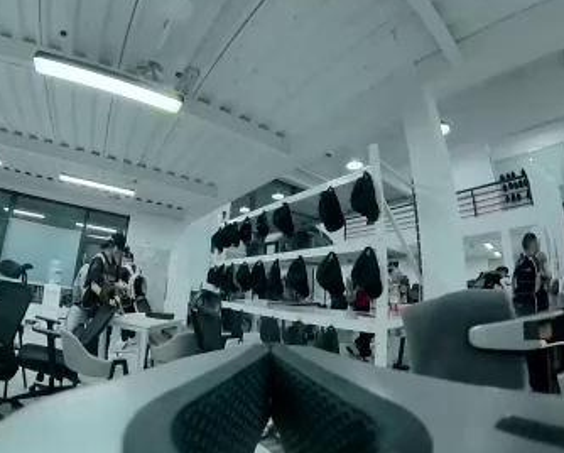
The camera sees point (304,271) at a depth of 1.64 m.
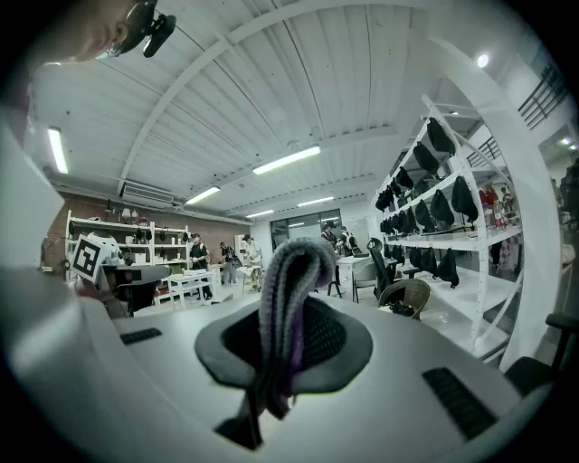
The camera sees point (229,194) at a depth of 3.93 m.
